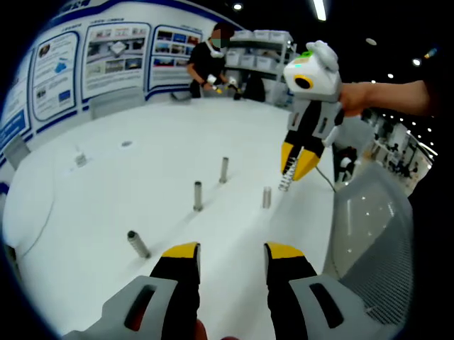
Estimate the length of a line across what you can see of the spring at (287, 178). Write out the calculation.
True size ≈ 5.1 cm
Edges: (282, 191), (295, 158)
Size in the image = √((295 - 282)² + (191 - 158)²) = 35 px
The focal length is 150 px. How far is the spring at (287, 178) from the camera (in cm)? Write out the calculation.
Depth = focal length × true size / size in the image = 150 × 5.1 / 35 = 21.9 cm
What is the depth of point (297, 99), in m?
0.207
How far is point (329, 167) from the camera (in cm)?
48.3
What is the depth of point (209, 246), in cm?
20.0
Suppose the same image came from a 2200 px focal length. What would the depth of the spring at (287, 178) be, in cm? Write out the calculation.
Depth = focal length × true size / size in the image = 2200 × 5.1 / 35 = 320.6 cm
